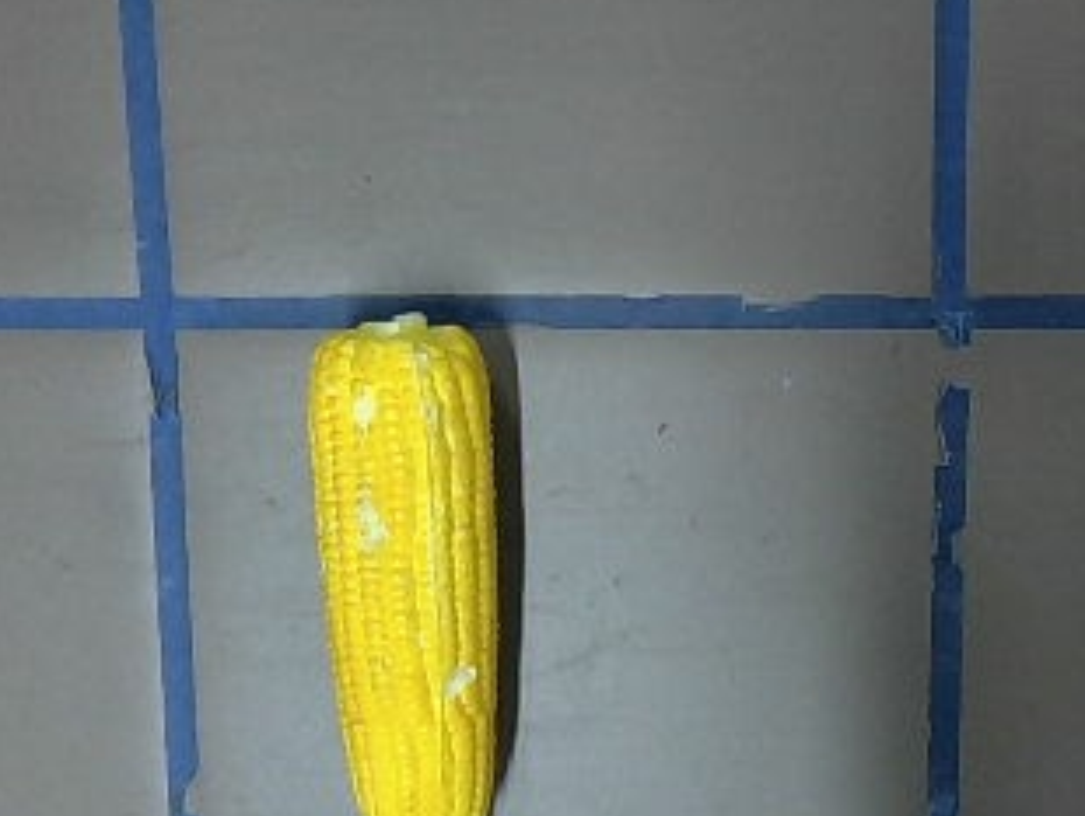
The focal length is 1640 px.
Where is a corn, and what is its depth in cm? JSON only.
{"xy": [400, 390], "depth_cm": 38.9}
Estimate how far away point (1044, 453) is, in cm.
42.8
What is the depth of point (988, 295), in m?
0.420
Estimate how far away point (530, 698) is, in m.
0.445
